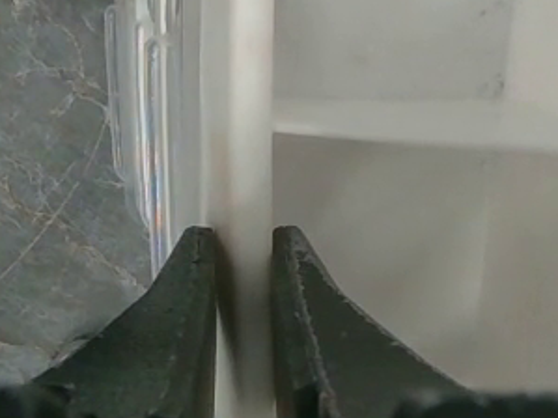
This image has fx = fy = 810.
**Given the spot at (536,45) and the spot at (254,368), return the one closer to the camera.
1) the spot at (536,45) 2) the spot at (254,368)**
2

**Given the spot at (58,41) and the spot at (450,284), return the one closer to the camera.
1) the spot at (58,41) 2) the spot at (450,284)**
2

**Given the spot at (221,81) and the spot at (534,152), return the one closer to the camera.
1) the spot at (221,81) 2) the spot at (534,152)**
1

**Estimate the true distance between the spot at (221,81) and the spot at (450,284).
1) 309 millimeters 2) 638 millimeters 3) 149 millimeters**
3

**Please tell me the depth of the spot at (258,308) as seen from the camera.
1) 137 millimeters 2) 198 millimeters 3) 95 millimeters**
1

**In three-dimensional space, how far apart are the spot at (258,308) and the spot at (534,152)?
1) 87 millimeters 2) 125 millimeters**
2

